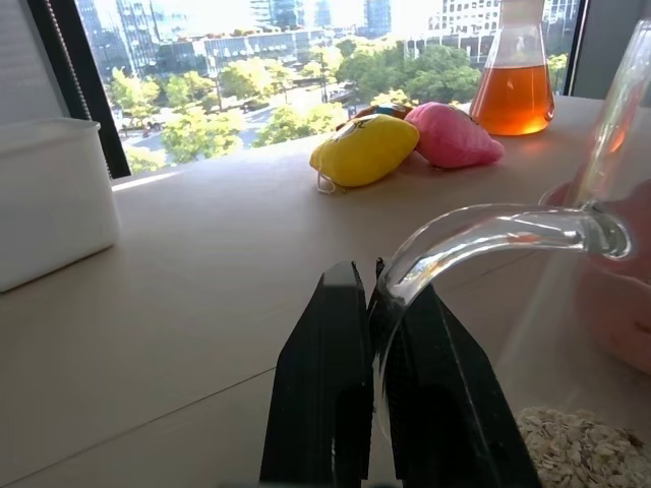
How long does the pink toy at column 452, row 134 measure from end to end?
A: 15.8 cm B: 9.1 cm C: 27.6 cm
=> B
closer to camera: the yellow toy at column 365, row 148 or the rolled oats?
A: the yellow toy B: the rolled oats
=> B
